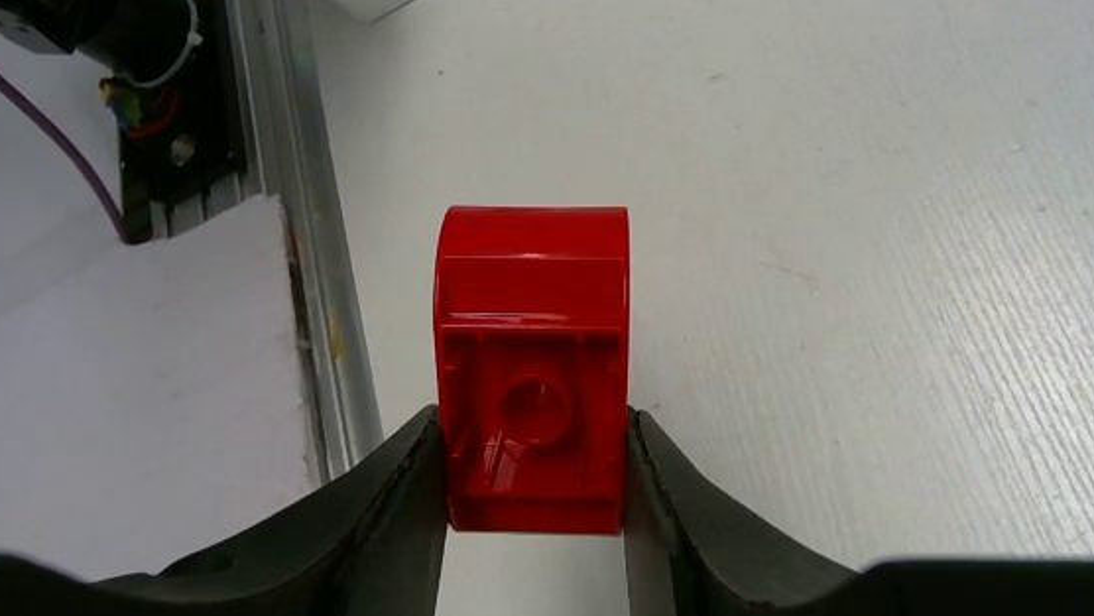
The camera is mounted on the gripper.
(1) Across, is the rounded red block near (528,280) bigger than 2 centimeters?
Solution: Yes.
(2) distance camera the rounded red block near (528,280)
(Unit: centimeters) Digits only.
Solution: 12.9
(3) Length of the rounded red block near (528,280) (longest side) in centimeters? Digits only.
Solution: 5.8
